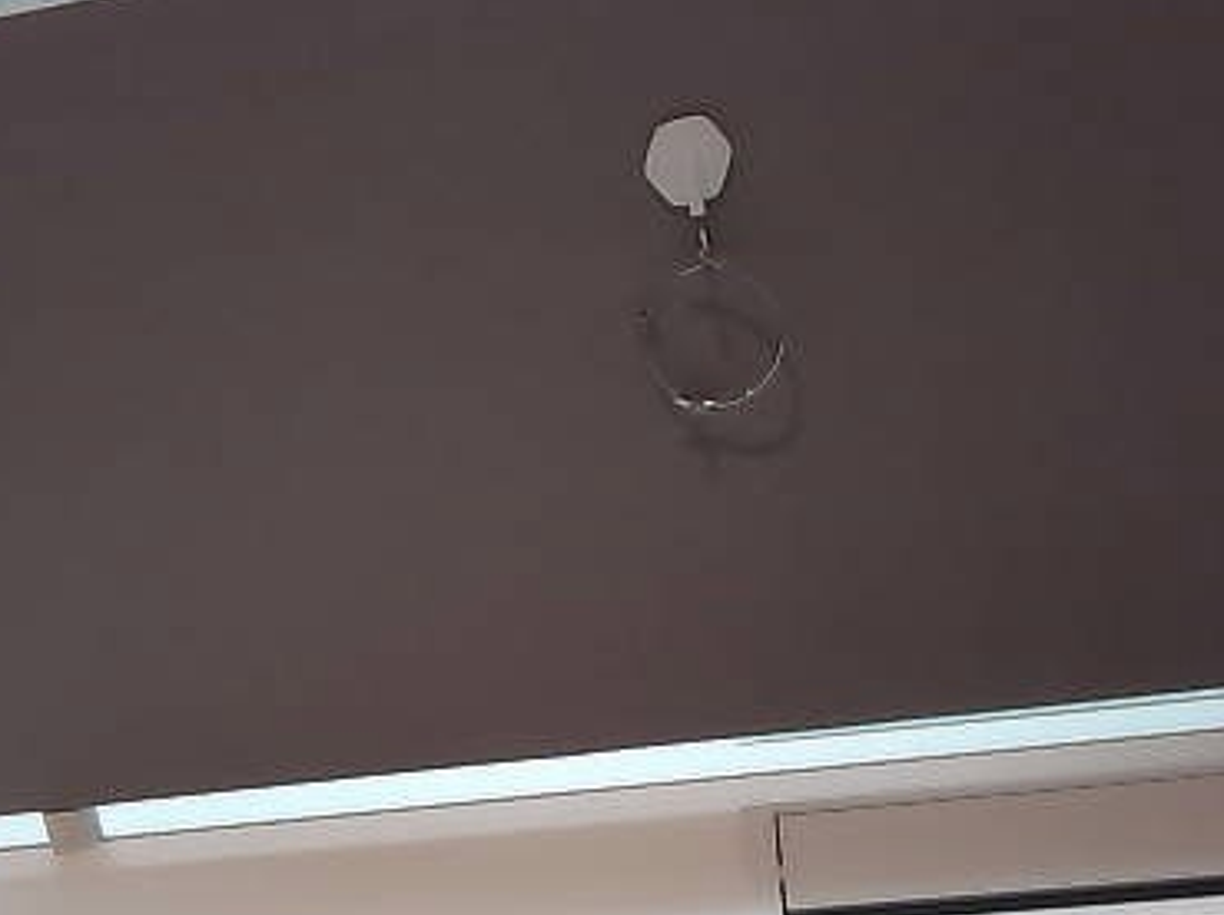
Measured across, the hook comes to 0.030 meters.
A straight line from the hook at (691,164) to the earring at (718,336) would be 0.063 meters long.
